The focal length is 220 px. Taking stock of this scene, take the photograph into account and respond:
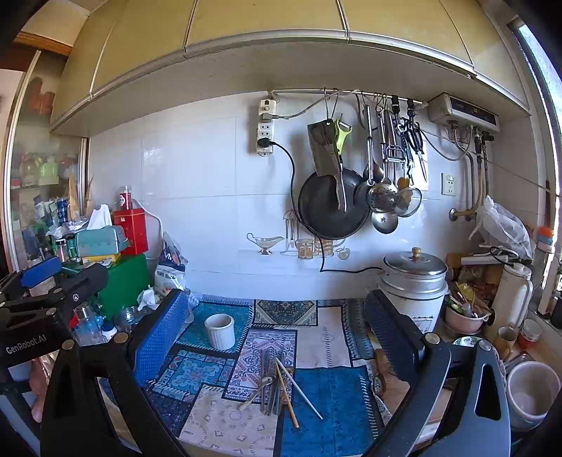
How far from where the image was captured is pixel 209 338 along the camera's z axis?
2.035 feet

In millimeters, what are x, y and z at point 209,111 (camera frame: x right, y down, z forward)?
(-250, -466, 711)

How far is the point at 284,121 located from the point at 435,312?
0.810m

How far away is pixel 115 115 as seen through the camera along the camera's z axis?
633mm

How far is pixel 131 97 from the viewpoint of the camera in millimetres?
533

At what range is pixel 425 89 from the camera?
18.81 inches

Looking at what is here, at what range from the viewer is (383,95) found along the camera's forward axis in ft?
1.837

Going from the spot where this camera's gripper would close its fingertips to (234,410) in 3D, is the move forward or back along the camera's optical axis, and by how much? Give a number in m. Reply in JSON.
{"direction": "forward", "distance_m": 0.253}

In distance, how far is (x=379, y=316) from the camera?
92mm

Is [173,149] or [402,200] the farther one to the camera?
[173,149]

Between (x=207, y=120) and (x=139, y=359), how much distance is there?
84.0 centimetres

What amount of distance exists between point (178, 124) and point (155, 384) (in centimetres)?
91.4

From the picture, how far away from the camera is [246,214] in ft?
2.539

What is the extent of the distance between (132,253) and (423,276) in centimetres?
105.2

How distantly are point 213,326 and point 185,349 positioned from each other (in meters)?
0.132

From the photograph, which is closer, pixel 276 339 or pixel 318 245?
pixel 276 339

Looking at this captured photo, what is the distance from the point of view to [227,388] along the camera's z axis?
1.490 ft

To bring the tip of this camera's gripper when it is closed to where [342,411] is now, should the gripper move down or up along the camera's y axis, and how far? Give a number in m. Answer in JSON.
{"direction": "down", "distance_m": 0.386}

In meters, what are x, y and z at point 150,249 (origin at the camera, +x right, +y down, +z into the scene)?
(-0.554, 0.076, 0.854)

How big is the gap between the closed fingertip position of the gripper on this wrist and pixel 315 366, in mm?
554

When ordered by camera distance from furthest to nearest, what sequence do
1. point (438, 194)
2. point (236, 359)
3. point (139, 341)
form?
point (438, 194) → point (236, 359) → point (139, 341)

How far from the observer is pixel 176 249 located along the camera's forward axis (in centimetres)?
73.8

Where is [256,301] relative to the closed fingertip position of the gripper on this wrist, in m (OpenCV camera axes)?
(-0.074, 0.236, 0.703)

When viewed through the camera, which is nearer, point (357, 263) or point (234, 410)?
point (234, 410)

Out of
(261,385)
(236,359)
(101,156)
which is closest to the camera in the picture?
(261,385)

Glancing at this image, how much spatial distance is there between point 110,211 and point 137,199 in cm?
19.3

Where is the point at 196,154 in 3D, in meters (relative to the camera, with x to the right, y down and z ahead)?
(-0.299, -0.297, 0.751)
